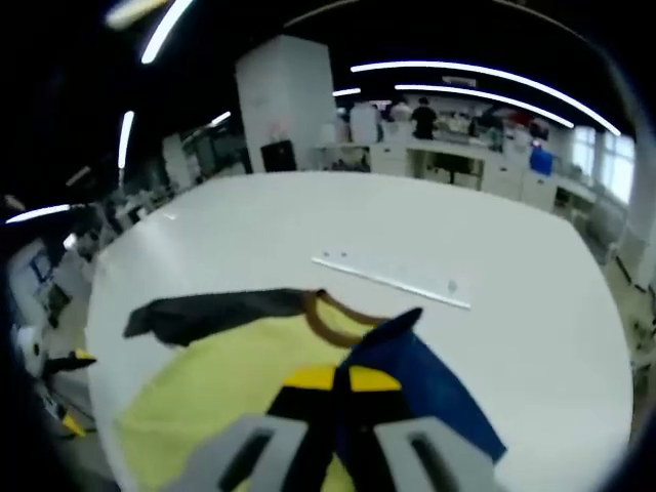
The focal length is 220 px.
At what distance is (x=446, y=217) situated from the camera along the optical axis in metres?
0.496

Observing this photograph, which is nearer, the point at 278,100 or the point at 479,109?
the point at 278,100

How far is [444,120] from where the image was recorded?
12.559 ft

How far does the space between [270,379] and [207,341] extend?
12.4 cm

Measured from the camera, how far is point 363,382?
0.091 m

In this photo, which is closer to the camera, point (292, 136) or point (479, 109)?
point (292, 136)

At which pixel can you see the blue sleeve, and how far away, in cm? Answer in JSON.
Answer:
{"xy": [420, 384], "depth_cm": 18.4}

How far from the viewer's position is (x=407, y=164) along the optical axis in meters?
1.940

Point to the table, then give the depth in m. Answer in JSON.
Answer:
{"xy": [492, 246], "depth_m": 0.380}

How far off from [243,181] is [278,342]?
1.189 metres

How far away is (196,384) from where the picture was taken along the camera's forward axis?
0.206 m

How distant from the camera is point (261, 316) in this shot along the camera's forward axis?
0.976 feet

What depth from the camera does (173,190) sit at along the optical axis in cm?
385.2

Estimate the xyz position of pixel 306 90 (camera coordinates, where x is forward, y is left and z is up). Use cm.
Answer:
(211.7, 39.4, 230.8)

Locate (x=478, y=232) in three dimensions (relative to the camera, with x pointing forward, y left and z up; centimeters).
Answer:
(42.8, -33.6, 8.0)

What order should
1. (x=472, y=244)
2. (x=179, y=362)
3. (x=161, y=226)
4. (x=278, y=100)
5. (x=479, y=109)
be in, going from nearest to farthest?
(x=179, y=362)
(x=472, y=244)
(x=161, y=226)
(x=278, y=100)
(x=479, y=109)

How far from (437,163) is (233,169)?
4150mm

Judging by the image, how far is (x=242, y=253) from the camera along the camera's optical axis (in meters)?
0.459

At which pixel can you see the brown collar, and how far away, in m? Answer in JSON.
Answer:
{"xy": [333, 317], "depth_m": 0.283}

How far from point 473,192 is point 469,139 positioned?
343.4 centimetres

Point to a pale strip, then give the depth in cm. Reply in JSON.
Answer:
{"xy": [395, 277], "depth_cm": 34.3}
